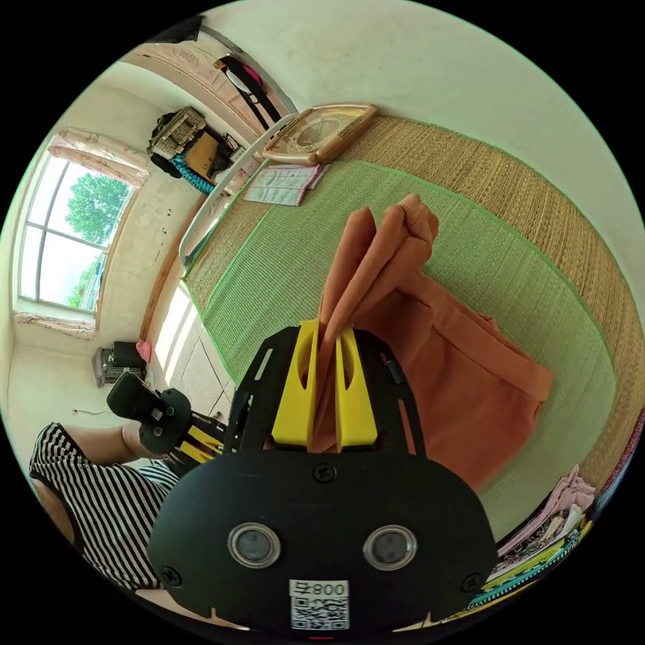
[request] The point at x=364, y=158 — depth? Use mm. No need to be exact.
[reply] 353 mm.
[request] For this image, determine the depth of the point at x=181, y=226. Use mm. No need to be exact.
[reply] 2118 mm.
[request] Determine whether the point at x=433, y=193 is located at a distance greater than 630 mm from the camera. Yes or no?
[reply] No.
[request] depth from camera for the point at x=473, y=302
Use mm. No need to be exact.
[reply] 210 mm.
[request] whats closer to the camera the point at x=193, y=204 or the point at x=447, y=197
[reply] The point at x=447, y=197.
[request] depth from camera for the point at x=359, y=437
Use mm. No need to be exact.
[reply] 59 mm.
